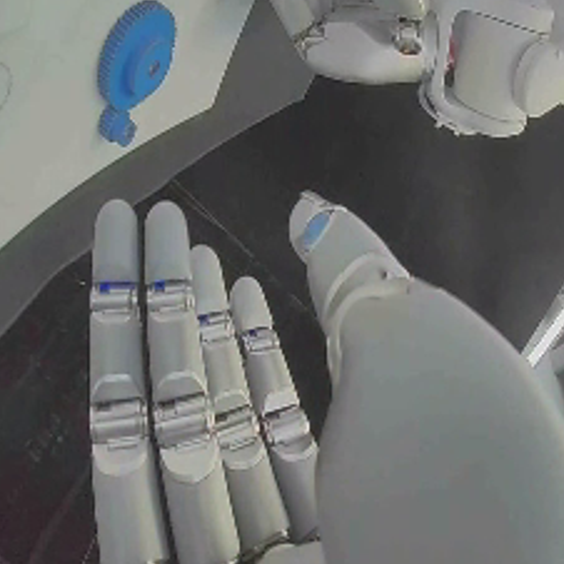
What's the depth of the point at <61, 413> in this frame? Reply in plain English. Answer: About 63.4 centimetres.
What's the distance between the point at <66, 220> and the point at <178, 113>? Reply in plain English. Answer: That's roughly 13.5 centimetres.
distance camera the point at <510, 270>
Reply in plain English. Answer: 89.2 centimetres, roughly.
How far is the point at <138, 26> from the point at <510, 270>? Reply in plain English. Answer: Estimated: 107.3 centimetres.
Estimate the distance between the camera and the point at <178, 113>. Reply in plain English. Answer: 31.8 centimetres.
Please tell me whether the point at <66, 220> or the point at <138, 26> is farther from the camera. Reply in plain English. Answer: It's the point at <66, 220>.
